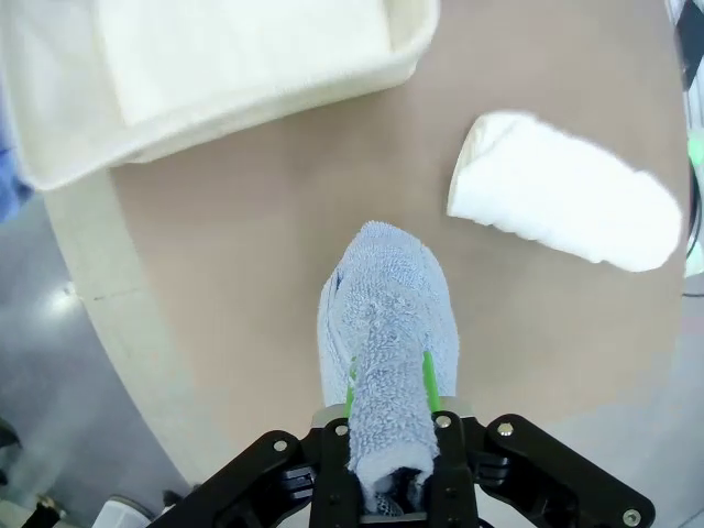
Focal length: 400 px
Check whether the distance from the camera to pixel column 413, row 370 is below 20 centimetres. (Y/N)
=> Y
Check whether the distance from the camera to the blue towel @ column 386, row 363 is below 7 centimetres. (Y/N)
=> N
Check whether the distance from the camera to pixel column 42, row 349 is below 80 centimetres. (Y/N)
=> N
Check whether the distance from the camera to pixel column 603, row 144 is below 60 centimetres. (Y/N)
=> Y
